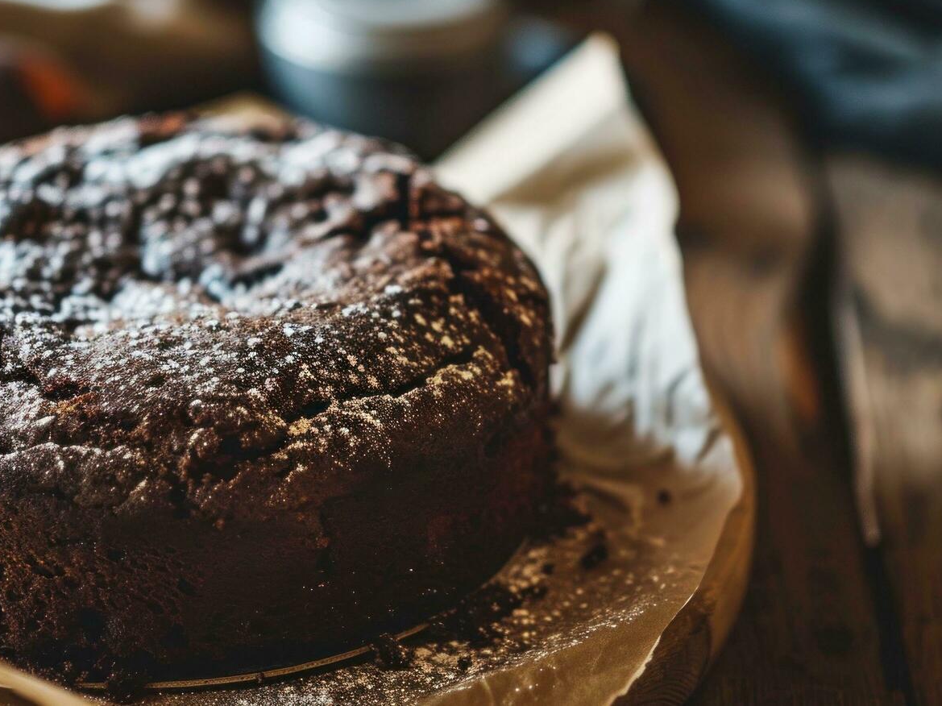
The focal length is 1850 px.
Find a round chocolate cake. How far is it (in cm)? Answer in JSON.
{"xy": [168, 399], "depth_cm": 46.3}
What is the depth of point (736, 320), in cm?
61.8
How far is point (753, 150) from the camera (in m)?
0.722
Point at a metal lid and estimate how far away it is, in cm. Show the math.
Pixel: (383, 14)
Endpoints: (259, 22), (502, 6)
Apparent size = sqrt((502 - 259)**2 + (22 - 6)**2) = 244 px
Physical size ~ 9.0 cm
Distance = focal length * physical size / apparent size = 1850 * 9.0 / 244 = 68.2 cm
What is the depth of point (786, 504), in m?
0.545
